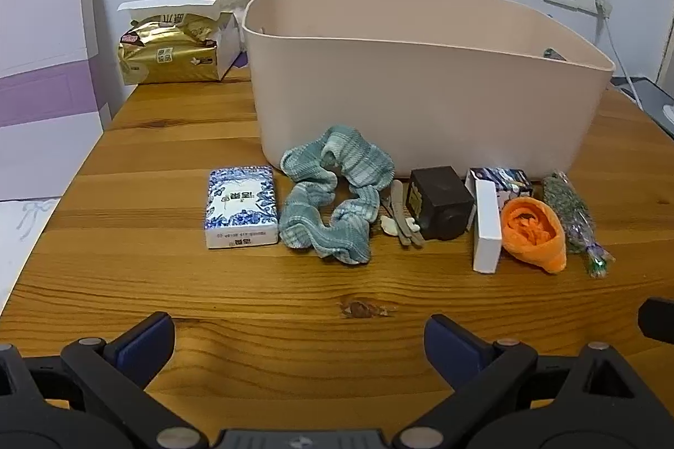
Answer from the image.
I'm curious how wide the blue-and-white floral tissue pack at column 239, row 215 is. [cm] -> 4.7
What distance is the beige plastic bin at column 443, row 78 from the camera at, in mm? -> 251
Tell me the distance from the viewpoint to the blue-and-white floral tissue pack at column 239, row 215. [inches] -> 10.7
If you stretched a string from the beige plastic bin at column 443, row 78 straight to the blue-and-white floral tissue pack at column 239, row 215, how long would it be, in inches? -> 6.4
